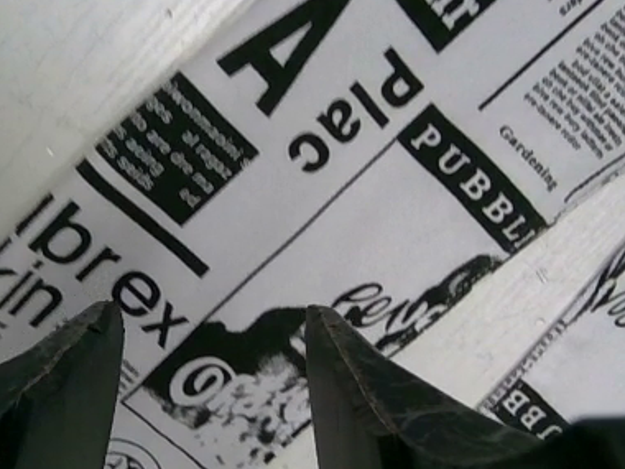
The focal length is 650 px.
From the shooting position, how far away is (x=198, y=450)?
0.265 m

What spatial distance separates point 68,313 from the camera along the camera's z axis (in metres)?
0.246

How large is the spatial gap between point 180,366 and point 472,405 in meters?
0.126

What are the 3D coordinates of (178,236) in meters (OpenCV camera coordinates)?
(-0.052, 0.001, 0.246)

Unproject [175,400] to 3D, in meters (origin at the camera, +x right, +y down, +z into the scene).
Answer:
(-0.056, 0.068, 0.258)

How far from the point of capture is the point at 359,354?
0.111m

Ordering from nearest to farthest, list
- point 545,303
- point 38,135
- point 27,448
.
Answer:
point 27,448, point 38,135, point 545,303

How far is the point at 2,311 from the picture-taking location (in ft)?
0.785

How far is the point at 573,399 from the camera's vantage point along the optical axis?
0.290 m

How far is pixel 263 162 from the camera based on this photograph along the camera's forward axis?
246 mm

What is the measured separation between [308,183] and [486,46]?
83 mm

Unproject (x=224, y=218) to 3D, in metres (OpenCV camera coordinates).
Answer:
(-0.034, -0.006, 0.248)

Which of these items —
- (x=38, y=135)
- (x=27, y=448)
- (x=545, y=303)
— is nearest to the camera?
(x=27, y=448)

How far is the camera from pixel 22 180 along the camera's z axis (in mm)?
231

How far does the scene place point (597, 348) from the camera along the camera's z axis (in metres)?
0.287

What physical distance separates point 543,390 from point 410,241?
91 millimetres

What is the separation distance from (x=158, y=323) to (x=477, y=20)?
167mm

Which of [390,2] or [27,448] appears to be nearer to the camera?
[27,448]

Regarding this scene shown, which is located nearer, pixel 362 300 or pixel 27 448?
pixel 27 448

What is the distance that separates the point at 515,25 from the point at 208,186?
0.130 m

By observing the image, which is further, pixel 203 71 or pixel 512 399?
pixel 512 399

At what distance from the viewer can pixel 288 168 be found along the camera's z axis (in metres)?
0.248
